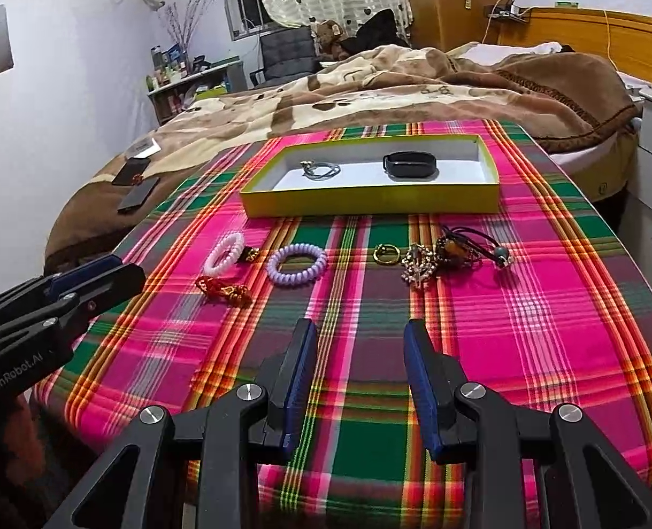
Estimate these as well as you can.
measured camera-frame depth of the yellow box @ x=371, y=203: 32.6 centimeters
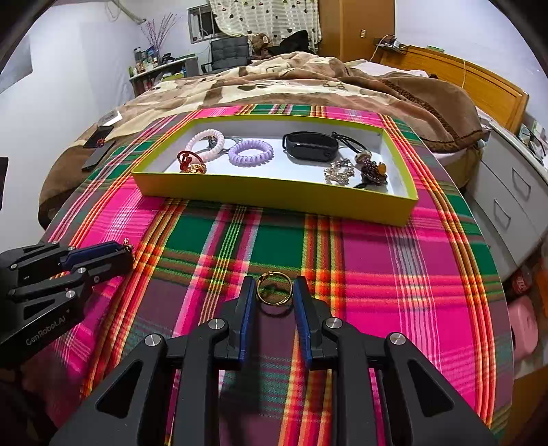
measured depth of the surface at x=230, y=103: 60.9 centimeters
